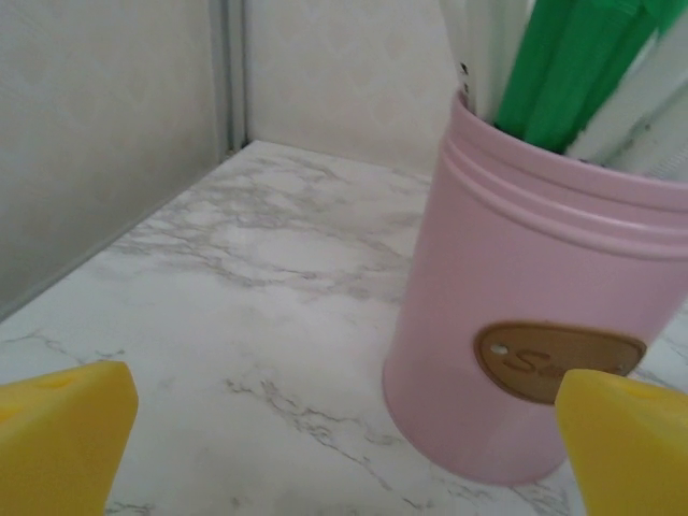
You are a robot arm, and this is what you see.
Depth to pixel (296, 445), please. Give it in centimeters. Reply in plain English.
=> The image puts pixel (296, 445) at a depth of 20.3 cm.
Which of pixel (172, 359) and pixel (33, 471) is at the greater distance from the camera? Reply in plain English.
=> Of the two, pixel (172, 359) and pixel (33, 471), the farther is pixel (172, 359).
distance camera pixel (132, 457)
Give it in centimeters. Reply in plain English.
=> Pixel (132, 457) has a depth from the camera of 19.1 cm.
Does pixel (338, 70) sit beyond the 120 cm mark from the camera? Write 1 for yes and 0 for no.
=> 0
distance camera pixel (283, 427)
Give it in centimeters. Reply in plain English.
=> The camera sees pixel (283, 427) at a depth of 21.0 cm.
